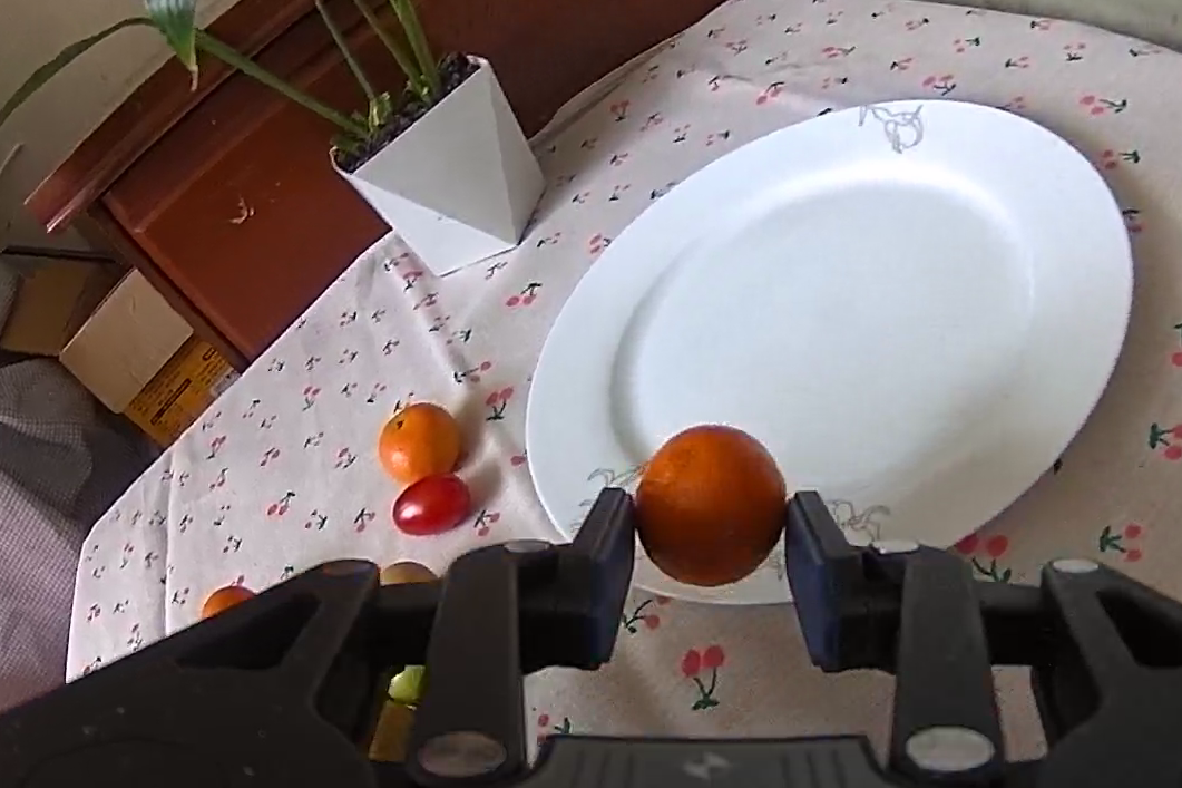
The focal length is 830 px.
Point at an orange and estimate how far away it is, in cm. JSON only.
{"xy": [711, 505], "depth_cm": 13.5}
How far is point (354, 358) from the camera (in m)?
0.409
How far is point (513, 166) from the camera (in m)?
0.407
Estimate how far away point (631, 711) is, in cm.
20.2
